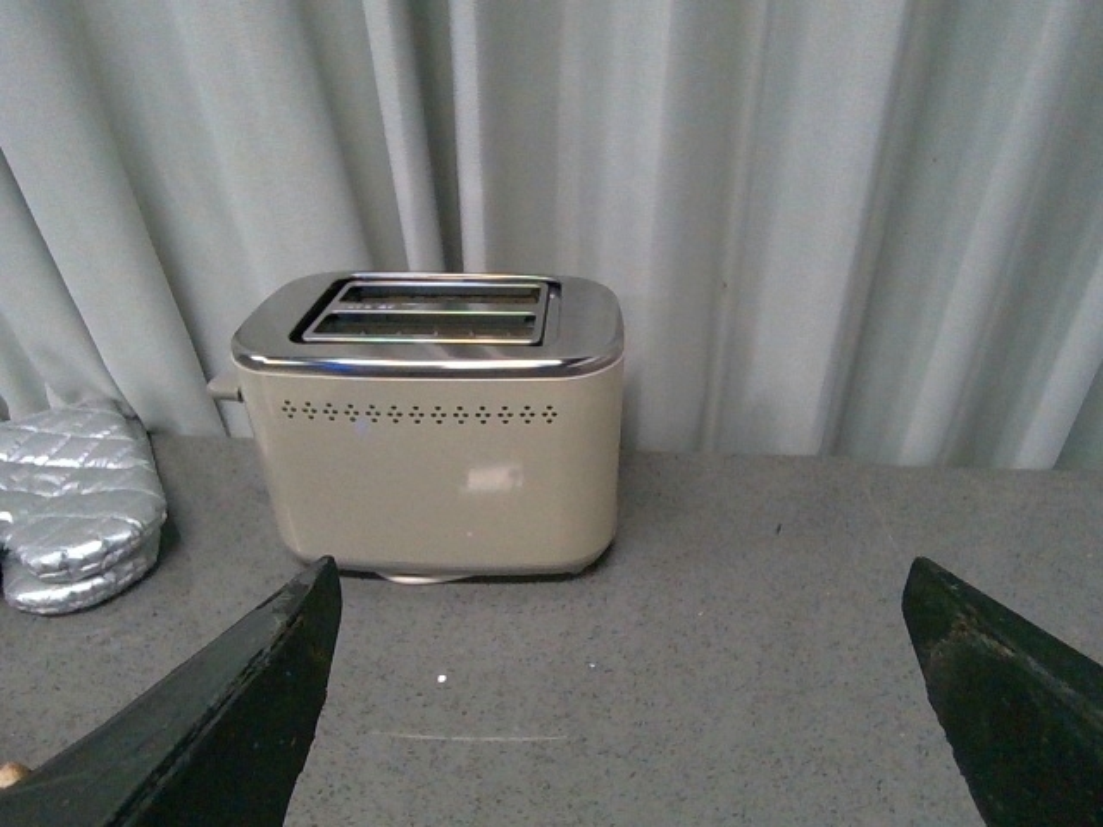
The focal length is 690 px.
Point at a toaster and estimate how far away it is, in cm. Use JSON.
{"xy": [435, 412], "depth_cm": 41.3}
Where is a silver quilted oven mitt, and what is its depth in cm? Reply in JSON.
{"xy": [81, 498], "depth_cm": 52.1}
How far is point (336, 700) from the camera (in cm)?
41.1
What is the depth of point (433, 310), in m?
0.461
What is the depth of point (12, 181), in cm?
55.1
